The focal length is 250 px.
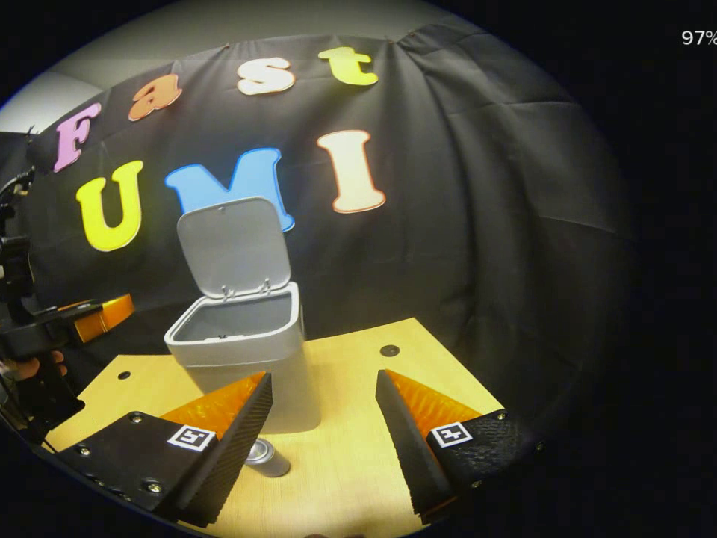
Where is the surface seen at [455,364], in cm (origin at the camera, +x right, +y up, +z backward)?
(26.3, -27.8, -54.7)

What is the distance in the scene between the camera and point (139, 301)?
0.54 metres

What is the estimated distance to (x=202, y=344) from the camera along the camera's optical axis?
245mm

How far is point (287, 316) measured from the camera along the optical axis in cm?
44.5

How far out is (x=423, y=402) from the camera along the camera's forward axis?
0.328ft

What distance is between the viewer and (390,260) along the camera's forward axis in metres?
0.79

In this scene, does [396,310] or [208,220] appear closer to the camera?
[208,220]

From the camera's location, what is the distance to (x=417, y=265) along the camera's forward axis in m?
0.80

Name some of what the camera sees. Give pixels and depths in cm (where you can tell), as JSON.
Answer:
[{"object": "silver pop can", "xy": [268, 457]}, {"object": "wooden table", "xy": [338, 388], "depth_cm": 49.6}, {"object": "bin", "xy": [247, 351], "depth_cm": 26.6}]

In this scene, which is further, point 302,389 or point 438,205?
point 438,205

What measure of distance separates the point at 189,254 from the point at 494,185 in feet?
2.81

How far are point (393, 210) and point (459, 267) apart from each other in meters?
0.34

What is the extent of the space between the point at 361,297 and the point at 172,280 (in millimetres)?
630

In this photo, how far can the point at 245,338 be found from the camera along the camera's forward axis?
0.26 metres

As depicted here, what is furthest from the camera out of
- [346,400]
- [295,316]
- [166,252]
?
[166,252]

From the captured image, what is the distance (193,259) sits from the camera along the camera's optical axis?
0.37m

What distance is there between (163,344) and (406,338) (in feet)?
2.81

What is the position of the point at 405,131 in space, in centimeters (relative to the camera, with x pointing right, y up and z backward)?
(17.9, 52.8, -68.0)
